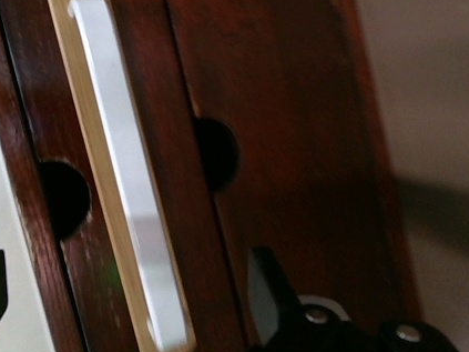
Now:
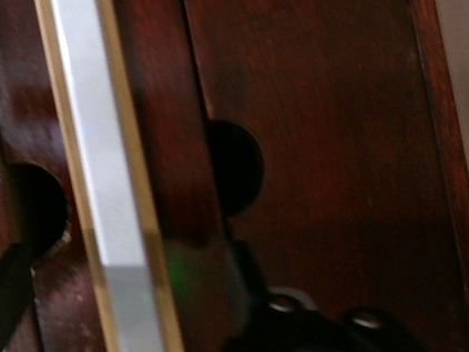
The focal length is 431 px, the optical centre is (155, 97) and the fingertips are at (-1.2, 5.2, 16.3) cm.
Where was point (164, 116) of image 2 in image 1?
[161, 116]
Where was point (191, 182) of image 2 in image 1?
[184, 168]
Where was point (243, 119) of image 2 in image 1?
[221, 115]
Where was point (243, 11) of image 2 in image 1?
[218, 31]
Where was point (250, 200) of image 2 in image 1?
[229, 178]
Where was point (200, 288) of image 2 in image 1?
[195, 250]
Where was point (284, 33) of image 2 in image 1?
[250, 47]
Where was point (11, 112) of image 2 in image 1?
[39, 119]
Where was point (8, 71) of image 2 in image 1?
[35, 86]
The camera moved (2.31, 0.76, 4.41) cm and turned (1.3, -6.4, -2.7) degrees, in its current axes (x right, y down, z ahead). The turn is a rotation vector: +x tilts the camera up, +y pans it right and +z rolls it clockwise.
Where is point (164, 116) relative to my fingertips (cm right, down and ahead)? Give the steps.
In image 1: (161, 116)
Lens distortion: small
Without the rotation = (161, 116) rotated by (-1.3, 6.4, 2.7) degrees = (208, 127)
Shift in x = 208 − 164 = 44 px
Pixels from centre = 208 − 155 = 53 px
Depth = (focal length × move right − pixels from centre × move ahead) ÷ shift = (431 × 2.31 − 53 × 4.41) ÷ 44 = (995.61 − 233.73) ÷ 44 = 761.88 ÷ 44 = 17.3 cm
Right of the camera = (x − centre x) × depth ÷ focal length = (164 − 155) × 17.3 ÷ 431 = 0.4 cm
Down from the camera = (y − centre y) × depth ÷ focal length = (116 − 97) × 17.3 ÷ 431 = 0.8 cm
From the fingertips = (right, down, depth) − fingertips = (0.4, 0.8, 17.3) − (-1.2, 5.2, 16.3) = (1.6, -4.4, 1.0) cm
Between the fingers? no
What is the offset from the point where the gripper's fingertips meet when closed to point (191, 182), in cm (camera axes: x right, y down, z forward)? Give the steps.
In image 1: (184, 168)
Lens distortion: small
Without the rotation = (184, 168) rotated by (-1.3, 6.4, 2.7) degrees = (229, 182)
Shift in x = 229 − 191 = 38 px
Pixels from centre = 229 − 155 = 74 px
Depth = (focal length × move right − pixels from centre × move ahead) ÷ shift = (431 × 2.31 − 74 × 4.41) ÷ 38 = (995.61 − 326.34) ÷ 38 = 669.27 ÷ 38 = 17.6 cm
Right of the camera = (x − centre x) × depth ÷ focal length = (191 − 155) × 17.6 ÷ 431 = 1.5 cm
Down from the camera = (y − centre y) × depth ÷ focal length = (182 − 97) × 17.6 ÷ 431 = 3.5 cm
From the fingertips = (right, down, depth) − fingertips = (1.5, 3.5, 17.6) − (-1.2, 5.2, 16.3) = (2.7, -1.7, 1.3) cm
Between the fingers? no
